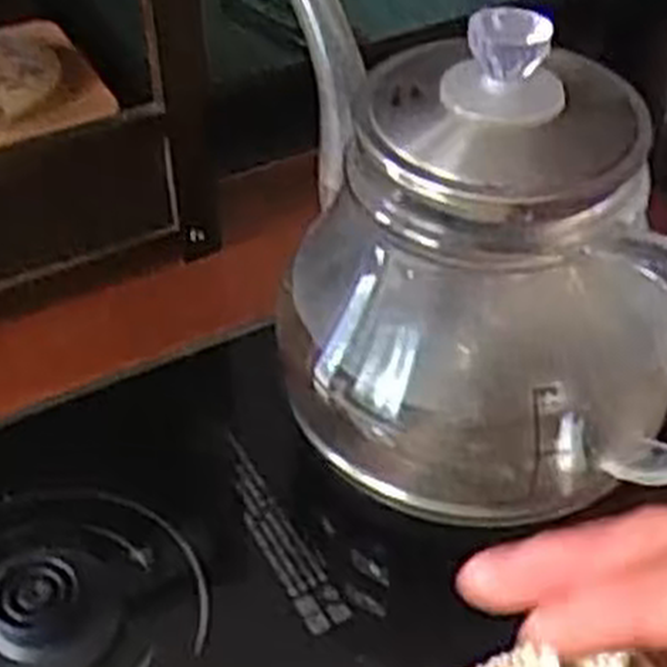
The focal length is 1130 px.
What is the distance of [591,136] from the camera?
0.348m

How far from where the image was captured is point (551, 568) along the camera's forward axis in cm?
26.0

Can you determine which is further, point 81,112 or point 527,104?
point 81,112

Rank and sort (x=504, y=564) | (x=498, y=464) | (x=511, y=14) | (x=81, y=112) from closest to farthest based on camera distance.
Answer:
1. (x=504, y=564)
2. (x=511, y=14)
3. (x=498, y=464)
4. (x=81, y=112)

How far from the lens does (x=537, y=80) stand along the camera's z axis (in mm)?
345

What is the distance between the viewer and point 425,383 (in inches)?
14.67

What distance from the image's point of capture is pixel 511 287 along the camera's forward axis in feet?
1.224

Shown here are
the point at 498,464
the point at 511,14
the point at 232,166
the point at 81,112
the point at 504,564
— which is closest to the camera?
the point at 504,564

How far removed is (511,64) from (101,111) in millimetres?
207

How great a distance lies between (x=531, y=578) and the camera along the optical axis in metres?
0.260

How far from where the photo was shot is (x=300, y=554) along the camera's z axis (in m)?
0.422

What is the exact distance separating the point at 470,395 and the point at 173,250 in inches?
8.21

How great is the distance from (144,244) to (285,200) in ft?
0.328

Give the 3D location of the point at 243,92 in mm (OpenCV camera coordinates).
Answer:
(-47, -125, 584)

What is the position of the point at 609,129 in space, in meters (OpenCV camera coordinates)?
(0.087, -0.064, 0.352)

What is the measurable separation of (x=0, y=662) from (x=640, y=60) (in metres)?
0.476

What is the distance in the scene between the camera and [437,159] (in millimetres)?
345

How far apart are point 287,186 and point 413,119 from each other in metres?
0.254

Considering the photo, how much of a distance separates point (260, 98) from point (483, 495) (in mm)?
289

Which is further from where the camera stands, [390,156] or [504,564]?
[390,156]

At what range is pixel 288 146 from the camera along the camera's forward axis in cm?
60.8

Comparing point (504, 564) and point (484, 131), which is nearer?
point (504, 564)

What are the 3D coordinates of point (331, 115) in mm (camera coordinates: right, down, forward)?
(-1, -85, 436)
